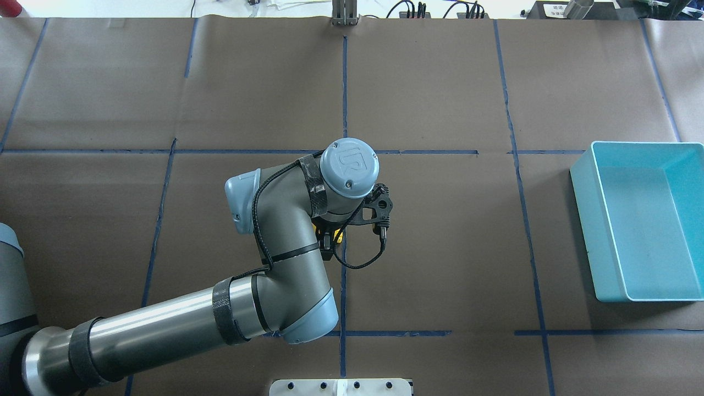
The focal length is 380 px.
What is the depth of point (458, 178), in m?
0.88
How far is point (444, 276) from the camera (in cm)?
79.9
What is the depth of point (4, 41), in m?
0.99
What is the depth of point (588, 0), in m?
1.07
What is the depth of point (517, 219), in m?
0.85
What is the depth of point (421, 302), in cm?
78.3
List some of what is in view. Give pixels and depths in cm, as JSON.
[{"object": "red cylinder bottle", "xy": [8, 8], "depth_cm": 114.1}, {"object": "aluminium frame post", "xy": [338, 9], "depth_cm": 98.7}]
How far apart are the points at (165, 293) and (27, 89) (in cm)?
64.2
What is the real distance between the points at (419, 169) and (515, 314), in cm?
36.4
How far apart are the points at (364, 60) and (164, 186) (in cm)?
57.3
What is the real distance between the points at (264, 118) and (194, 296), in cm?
55.5
